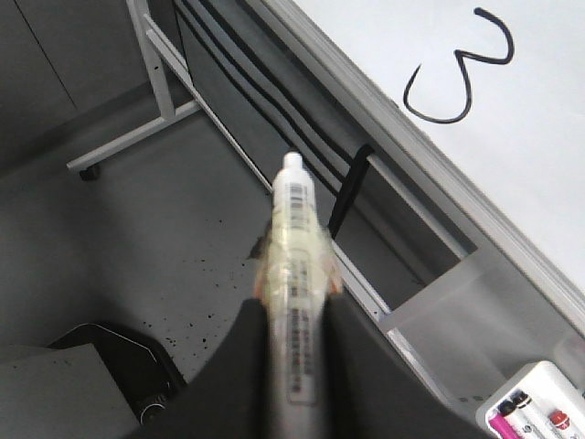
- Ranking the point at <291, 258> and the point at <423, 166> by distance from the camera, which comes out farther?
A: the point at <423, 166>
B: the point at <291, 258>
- A
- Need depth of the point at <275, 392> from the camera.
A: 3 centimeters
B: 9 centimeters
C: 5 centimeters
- B
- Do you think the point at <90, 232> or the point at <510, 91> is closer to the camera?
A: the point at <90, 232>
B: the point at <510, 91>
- B
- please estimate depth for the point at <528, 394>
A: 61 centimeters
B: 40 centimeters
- B
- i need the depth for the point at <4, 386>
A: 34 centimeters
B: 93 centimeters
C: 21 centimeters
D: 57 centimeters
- D
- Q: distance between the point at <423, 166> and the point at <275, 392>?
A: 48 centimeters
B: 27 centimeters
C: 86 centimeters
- B
